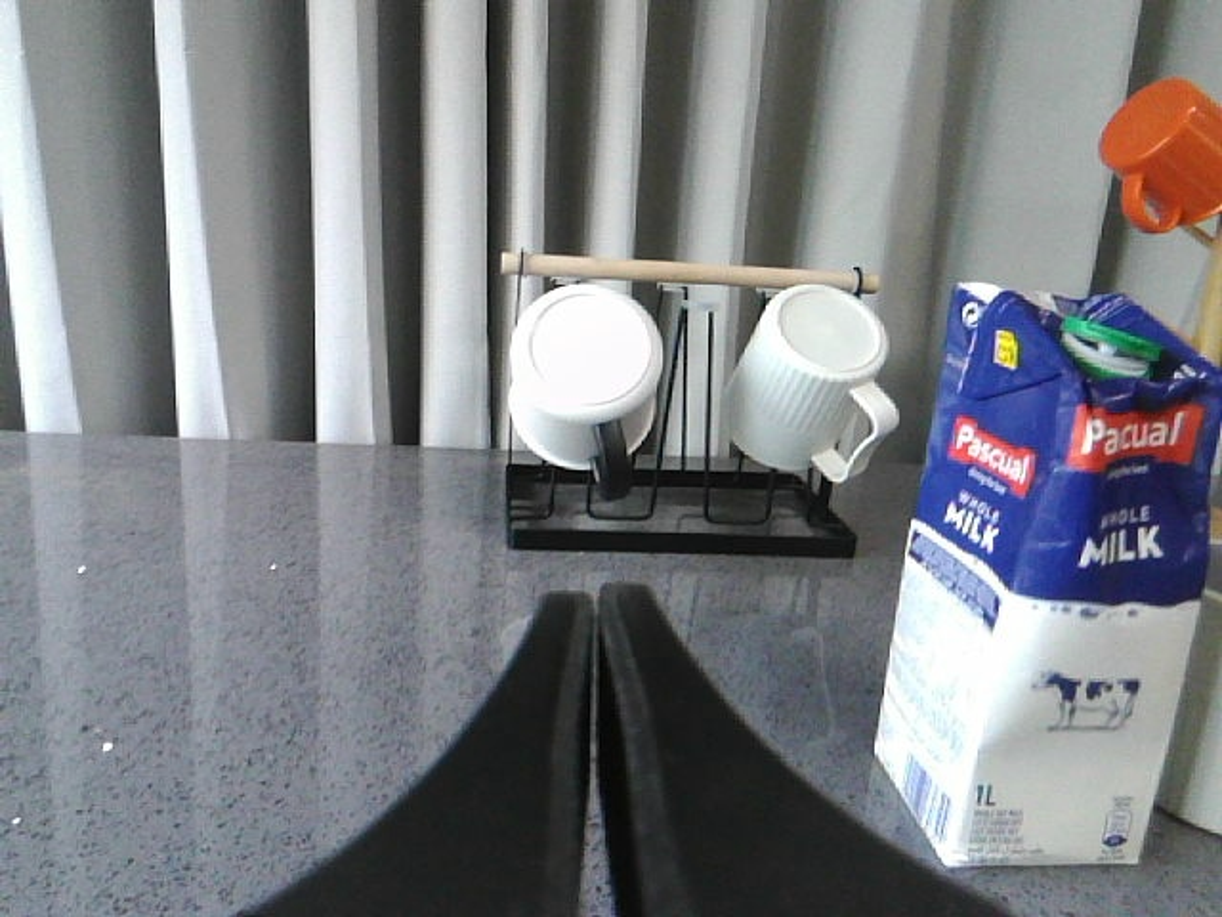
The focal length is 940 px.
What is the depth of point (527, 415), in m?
0.535
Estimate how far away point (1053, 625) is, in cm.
29.6
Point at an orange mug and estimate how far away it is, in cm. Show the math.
Pixel: (1159, 142)
Endpoints: (1160, 81), (1160, 232)
Span in the image = 232 - 81 = 151 px
True span ≈ 9.4 cm
Distance from the camera = focal length · true span / span in the image = 940 · 9.4 / 151 = 58.5 cm
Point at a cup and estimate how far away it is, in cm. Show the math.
Pixel: (799, 386)
Endpoints: (780, 468), (862, 302)
Span in the image = √((862 - 780)² + (468 - 302)²) = 185 px
True span ≈ 11.4 cm
Distance from the camera = focal length · true span / span in the image = 940 · 11.4 / 185 = 57.9 cm
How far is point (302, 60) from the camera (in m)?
0.712
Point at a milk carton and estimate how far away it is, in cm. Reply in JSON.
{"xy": [1058, 535], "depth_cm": 28.7}
